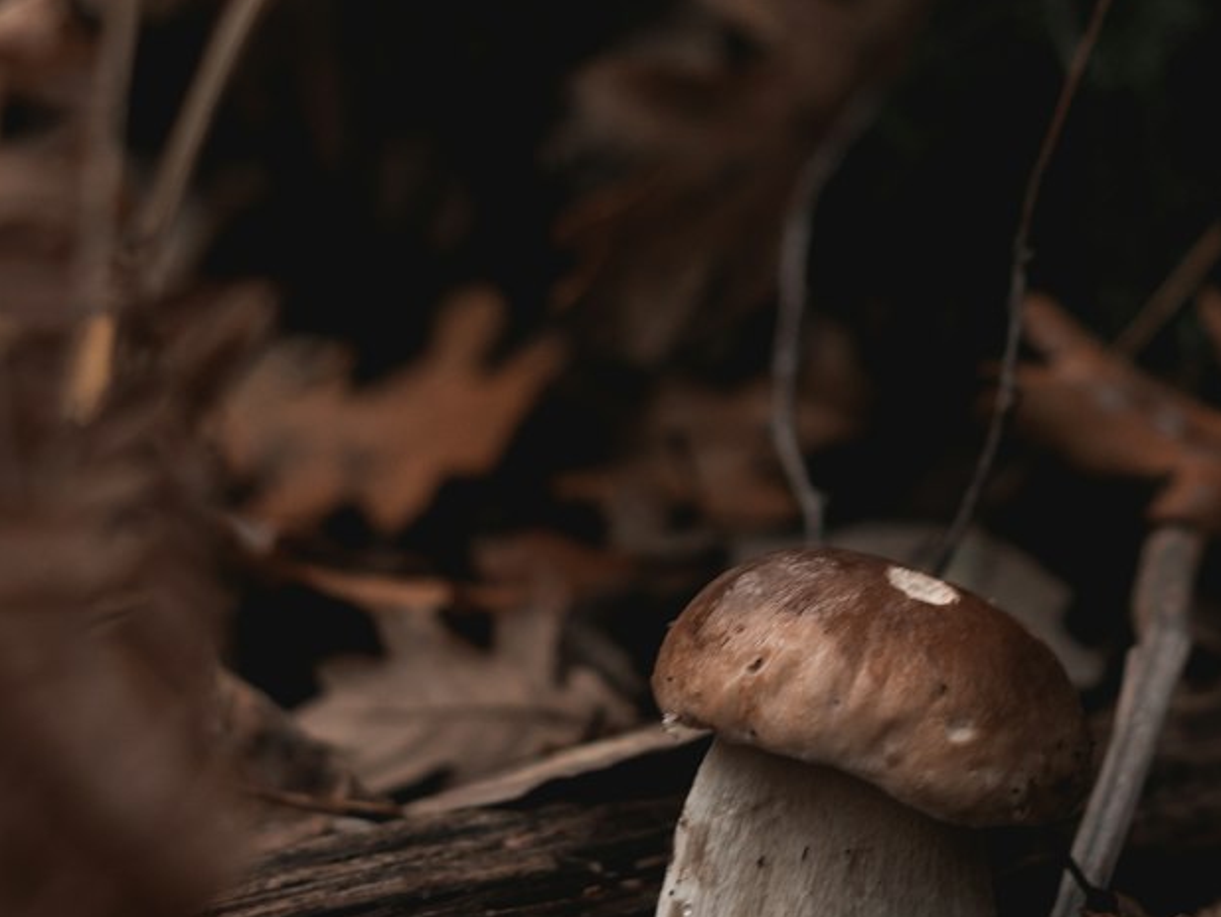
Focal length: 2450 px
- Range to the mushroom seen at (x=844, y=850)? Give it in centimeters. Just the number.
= 40.0
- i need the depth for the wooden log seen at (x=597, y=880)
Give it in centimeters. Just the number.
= 42.3
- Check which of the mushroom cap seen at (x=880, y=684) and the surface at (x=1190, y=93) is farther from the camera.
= surface at (x=1190, y=93)
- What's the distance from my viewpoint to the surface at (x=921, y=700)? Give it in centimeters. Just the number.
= 37.1
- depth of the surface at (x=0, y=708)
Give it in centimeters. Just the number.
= 24.1
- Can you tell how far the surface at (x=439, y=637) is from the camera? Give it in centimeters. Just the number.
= 50.9
